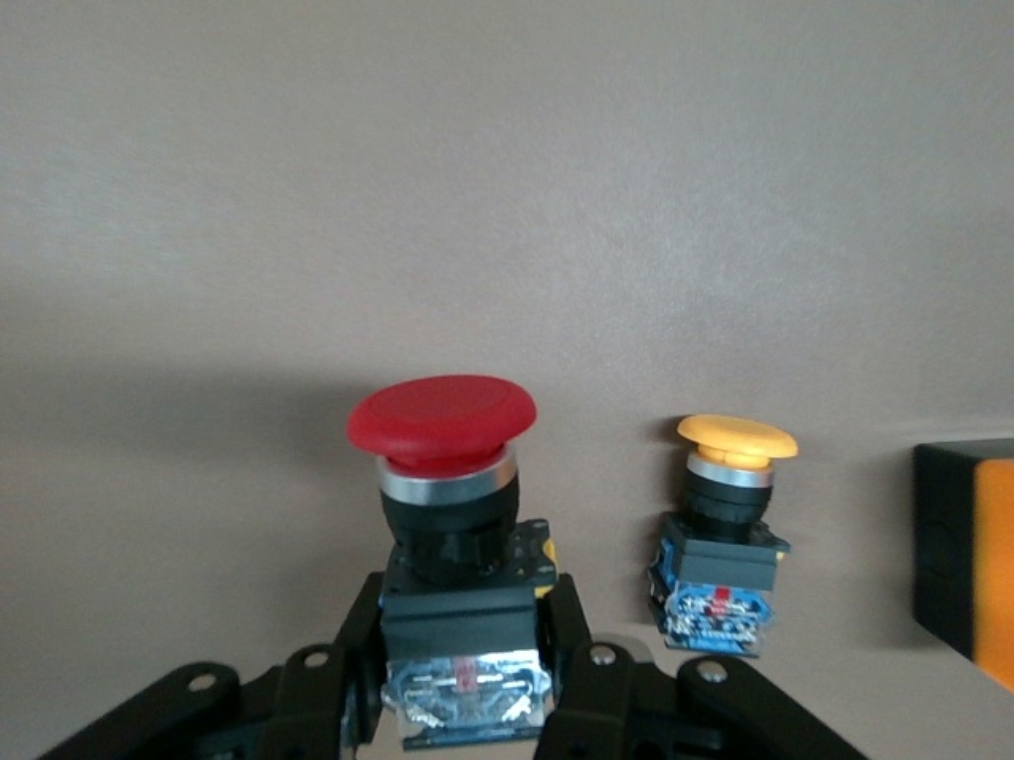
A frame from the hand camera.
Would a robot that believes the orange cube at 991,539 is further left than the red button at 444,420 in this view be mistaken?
Yes.
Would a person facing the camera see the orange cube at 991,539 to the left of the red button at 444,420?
Yes.
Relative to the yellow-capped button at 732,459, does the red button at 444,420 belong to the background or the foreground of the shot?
The foreground.
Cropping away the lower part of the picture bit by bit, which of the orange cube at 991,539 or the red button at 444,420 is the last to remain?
The red button.
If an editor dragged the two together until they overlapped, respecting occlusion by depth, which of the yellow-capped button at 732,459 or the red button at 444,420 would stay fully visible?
The red button.
